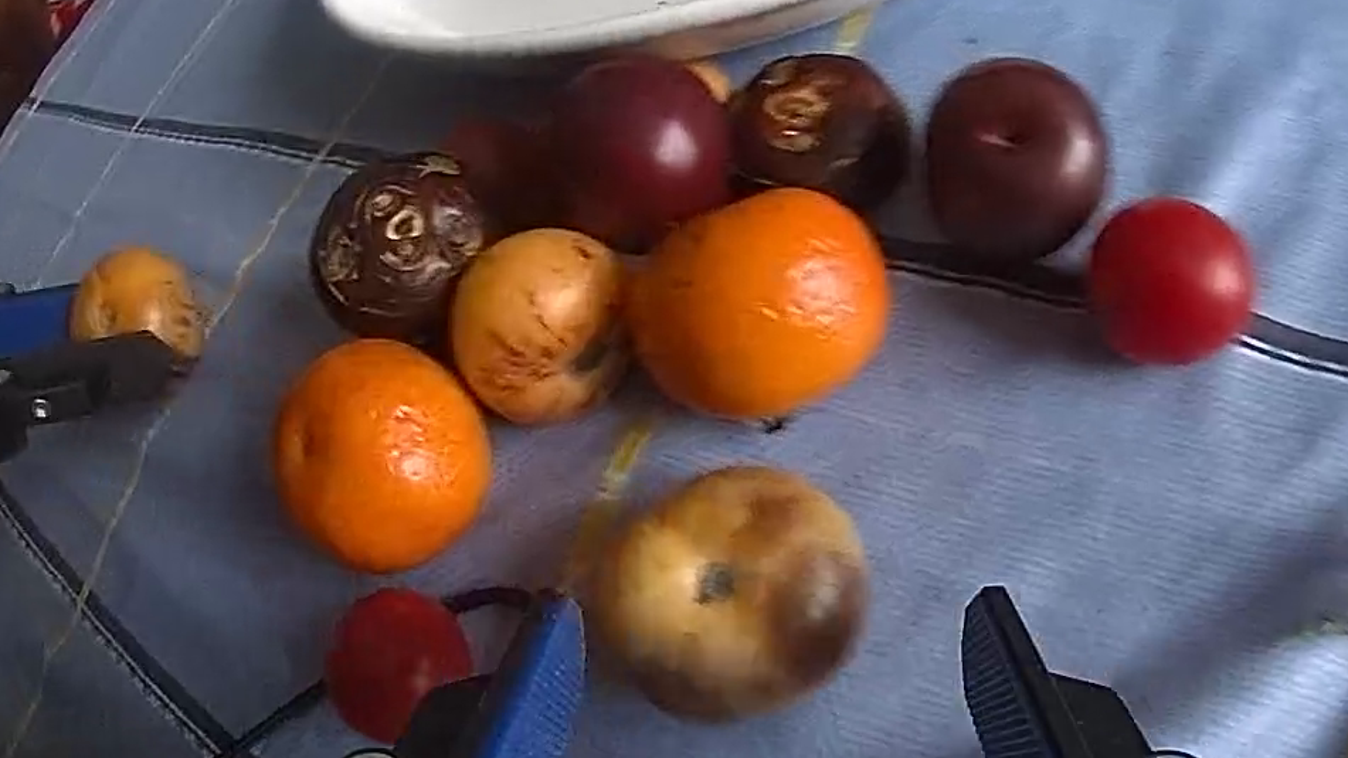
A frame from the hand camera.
If a scanner read this picture from top to bottom, which of the red tomato at pixel (1168, 274) or the brown fruit at pixel (727, 600) would get scanned last? Answer in JSON.
Answer:
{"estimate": "the brown fruit"}
If the picture were flipped upside down, would the brown fruit at pixel (727, 600) be below the red tomato at pixel (1168, 274)? Answer in JSON.
Answer:
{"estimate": "no"}
